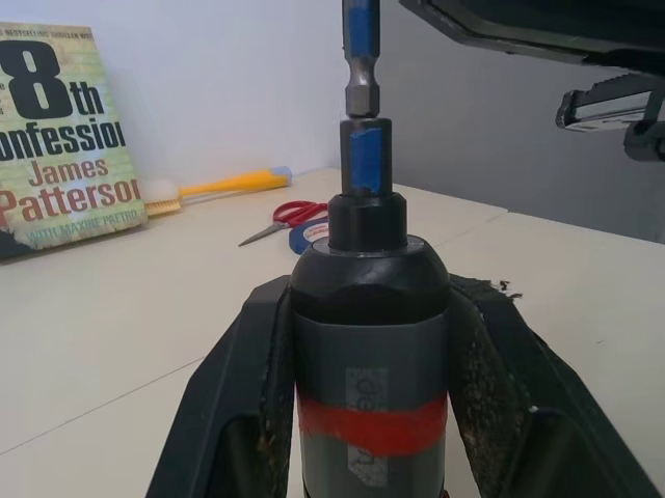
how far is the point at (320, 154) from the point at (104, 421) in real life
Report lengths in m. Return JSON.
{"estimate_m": 0.611}
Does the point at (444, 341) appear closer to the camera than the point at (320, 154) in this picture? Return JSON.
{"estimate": true}
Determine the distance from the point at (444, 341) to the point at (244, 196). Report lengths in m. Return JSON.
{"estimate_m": 0.570}
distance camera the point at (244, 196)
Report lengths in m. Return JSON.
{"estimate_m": 0.620}
